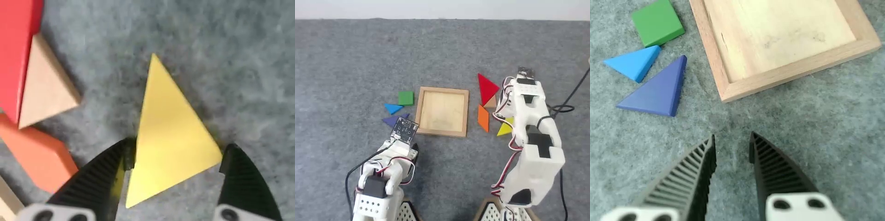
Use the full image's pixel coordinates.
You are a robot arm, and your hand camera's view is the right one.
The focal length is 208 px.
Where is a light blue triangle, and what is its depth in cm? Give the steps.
Location: (634, 62)
Opposite edges: (631, 52), (640, 82)
Apparent span = √((640 - 631)² + (82 - 52)²) = 31 px
Actual span ≈ 2.4 cm
Distance from the camera = focal length · actual span / apparent span = 208 · 2.4 / 31 = 16.1 cm
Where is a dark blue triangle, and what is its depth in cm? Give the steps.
Location: (656, 90)
Opposite edges: (649, 79), (675, 113)
Apparent span = √((675 - 649)² + (113 - 79)²) = 43 px
Actual span ≈ 3.2 cm
Distance from the camera = focal length · actual span / apparent span = 208 · 3.2 / 43 = 15.5 cm
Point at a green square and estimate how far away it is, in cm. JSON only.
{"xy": [657, 22], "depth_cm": 15.9}
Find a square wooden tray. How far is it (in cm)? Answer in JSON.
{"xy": [723, 69], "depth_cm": 14.5}
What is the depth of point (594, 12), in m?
0.176
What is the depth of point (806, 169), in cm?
13.3
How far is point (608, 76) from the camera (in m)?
0.165
